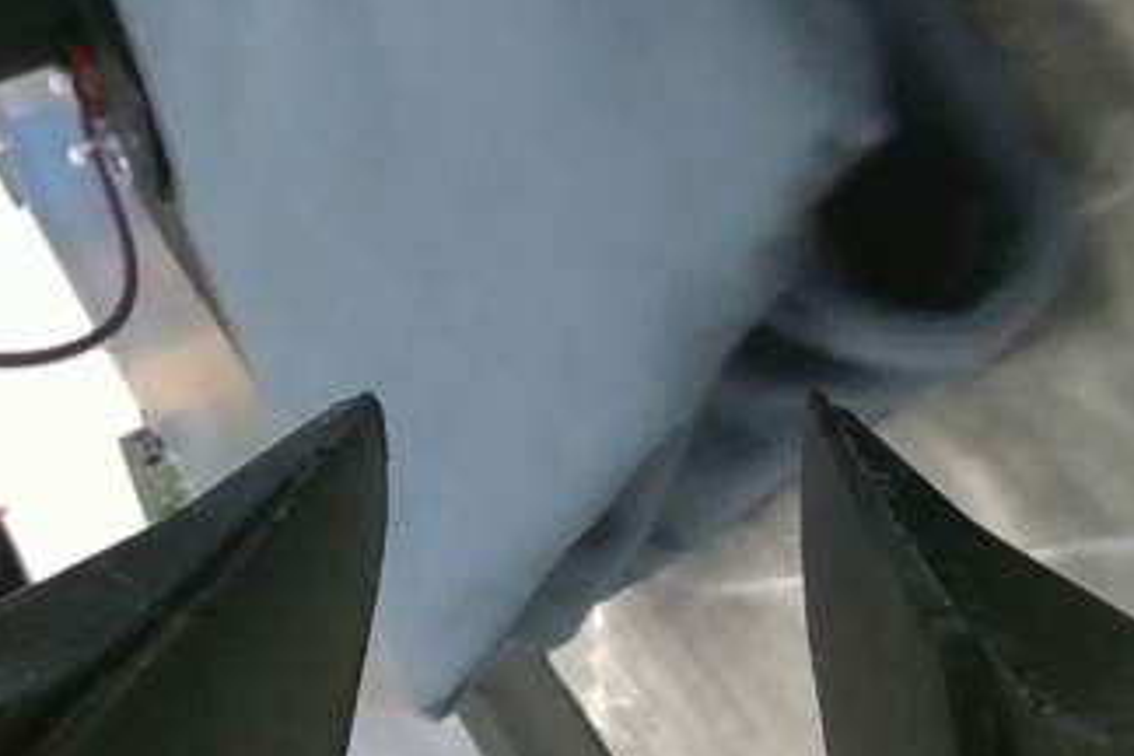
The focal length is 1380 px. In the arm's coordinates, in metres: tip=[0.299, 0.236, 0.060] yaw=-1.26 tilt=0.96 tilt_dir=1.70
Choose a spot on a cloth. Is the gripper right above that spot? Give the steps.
Cloth: pixel (589, 120)
Where the gripper would land: (709, 369)
Gap right in the picture ≈ -0.021 m
Gap up in the picture ≈ 0.023 m
Picture right, in the arm's axes = (cos(yaw), sin(yaw)) = (cos(-1.26), sin(-1.26)) = (0.306, -0.952)
Picture up, in the arm's axes = (-sin(yaw), cos(yaw)) = (0.952, 0.306)
Move = gap right × picture right + gap up × picture up = -0.021 × (0.306, -0.952) + 0.023 × (0.952, 0.306) = (0.015, 0.027) m
New position = tip + move = (0.299, 0.236) + (0.015, 0.027) = (0.314, 0.263) m
Distance to move = √(0.015² + 0.027²) = 0.031 m
Lined up (within 0.02 m)? 0.031 ≥ 0.02, so no
